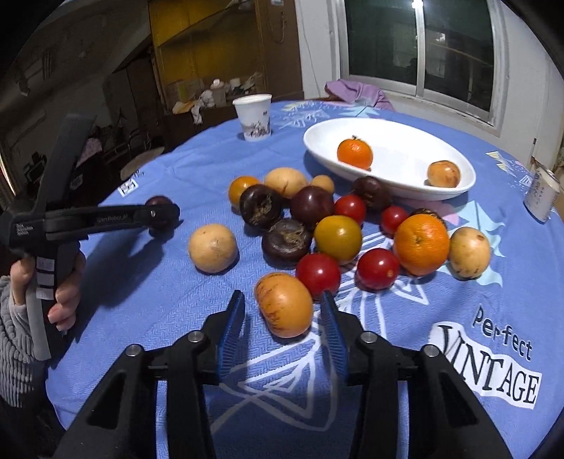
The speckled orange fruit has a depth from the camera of 113 mm.
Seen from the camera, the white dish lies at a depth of 173 mm.
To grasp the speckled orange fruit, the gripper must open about 30 mm.
